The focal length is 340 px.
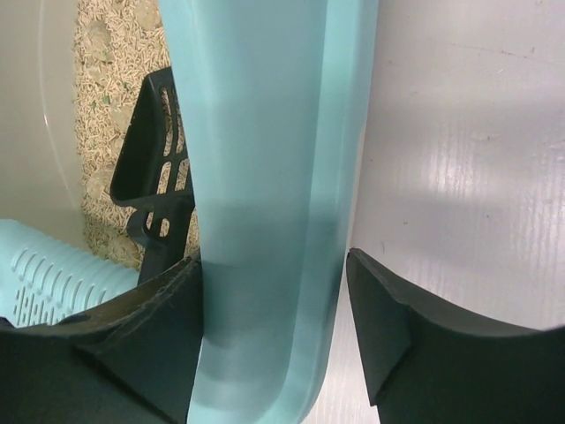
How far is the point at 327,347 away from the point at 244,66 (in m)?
0.11

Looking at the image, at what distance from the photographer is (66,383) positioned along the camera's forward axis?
5.5 cm

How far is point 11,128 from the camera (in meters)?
0.29

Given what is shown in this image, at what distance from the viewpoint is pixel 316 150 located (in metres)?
0.12

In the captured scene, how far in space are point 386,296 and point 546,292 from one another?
130 millimetres

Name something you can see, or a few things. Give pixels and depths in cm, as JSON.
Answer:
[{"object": "table", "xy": [459, 177], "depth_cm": 18.5}, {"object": "black slotted plastic scoop", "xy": [142, 169], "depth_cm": 24.3}]

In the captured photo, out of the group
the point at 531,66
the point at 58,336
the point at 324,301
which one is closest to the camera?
the point at 58,336

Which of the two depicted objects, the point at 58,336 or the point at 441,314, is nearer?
the point at 58,336

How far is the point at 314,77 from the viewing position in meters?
0.12

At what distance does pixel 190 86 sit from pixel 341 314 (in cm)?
17.5

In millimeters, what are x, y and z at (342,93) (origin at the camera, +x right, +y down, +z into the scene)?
(20, -41, 117)

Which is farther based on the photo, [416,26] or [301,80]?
[416,26]

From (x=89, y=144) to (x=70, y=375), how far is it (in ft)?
1.08

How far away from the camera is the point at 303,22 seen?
108mm

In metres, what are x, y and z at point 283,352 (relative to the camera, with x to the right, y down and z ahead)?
(0.000, 0.056, 0.138)

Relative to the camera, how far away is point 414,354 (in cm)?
7.1

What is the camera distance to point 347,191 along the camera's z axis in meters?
0.13

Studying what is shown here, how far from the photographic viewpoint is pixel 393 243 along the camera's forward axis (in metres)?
0.21
